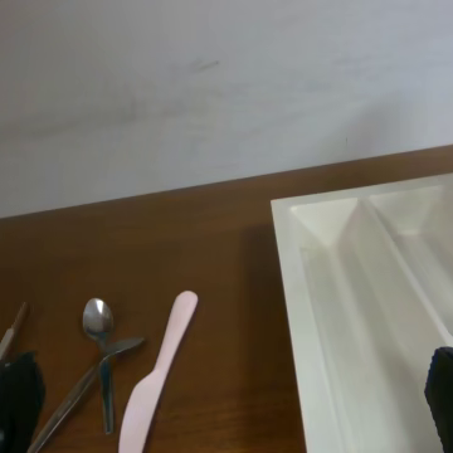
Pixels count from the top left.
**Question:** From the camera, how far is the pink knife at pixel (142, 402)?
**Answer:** ~30.1 cm

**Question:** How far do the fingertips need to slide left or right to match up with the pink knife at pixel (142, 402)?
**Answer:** left by 7.0 cm

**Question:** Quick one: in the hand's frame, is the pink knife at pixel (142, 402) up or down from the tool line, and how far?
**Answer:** down by 17.6 cm

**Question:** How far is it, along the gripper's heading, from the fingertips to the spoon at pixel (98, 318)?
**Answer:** ~22.3 cm

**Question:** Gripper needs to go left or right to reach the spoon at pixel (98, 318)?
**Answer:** left

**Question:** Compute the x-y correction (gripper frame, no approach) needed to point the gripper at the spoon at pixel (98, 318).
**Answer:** left by 12.6 cm / down by 16.4 cm

